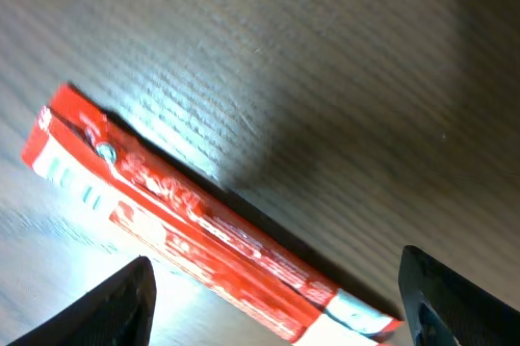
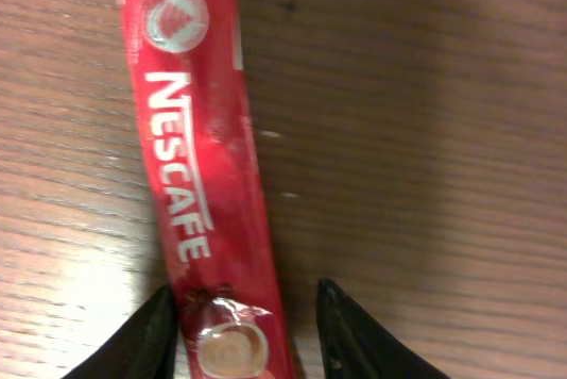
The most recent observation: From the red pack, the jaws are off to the right as seen in the photo.
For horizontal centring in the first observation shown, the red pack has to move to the right.
